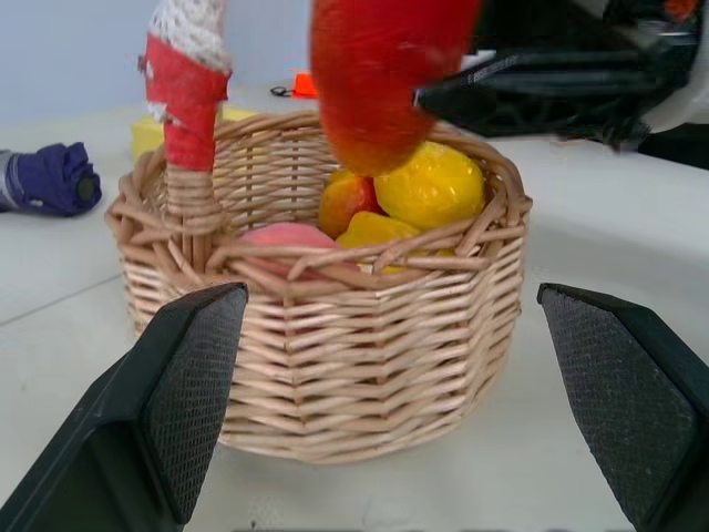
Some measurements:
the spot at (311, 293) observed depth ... 6 in
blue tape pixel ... not visible
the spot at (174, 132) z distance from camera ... 5 in
